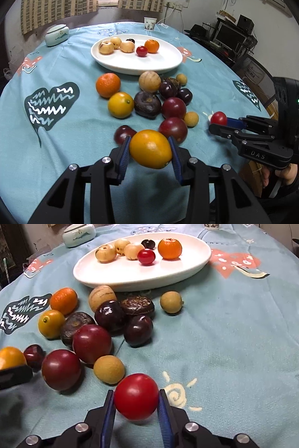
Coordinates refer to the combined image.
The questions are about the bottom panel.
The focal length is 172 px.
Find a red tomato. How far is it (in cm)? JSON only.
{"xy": [136, 396], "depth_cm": 10.1}
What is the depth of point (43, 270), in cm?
43.0
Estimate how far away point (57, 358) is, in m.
0.14
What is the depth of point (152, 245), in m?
0.32
